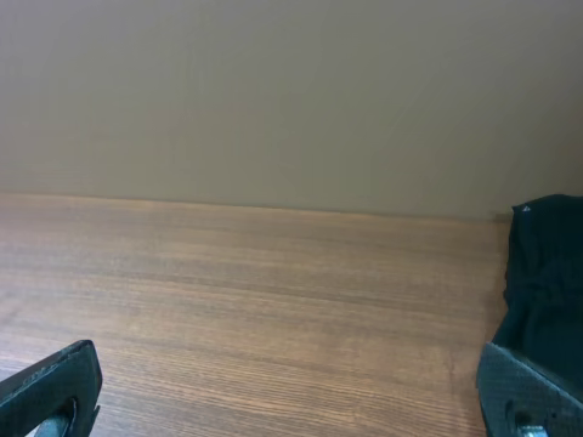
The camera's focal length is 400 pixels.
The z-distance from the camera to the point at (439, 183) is 585mm.
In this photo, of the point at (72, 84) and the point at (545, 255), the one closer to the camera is the point at (545, 255).
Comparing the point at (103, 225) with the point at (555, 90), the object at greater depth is the point at (103, 225).
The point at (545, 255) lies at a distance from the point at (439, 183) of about 188mm.
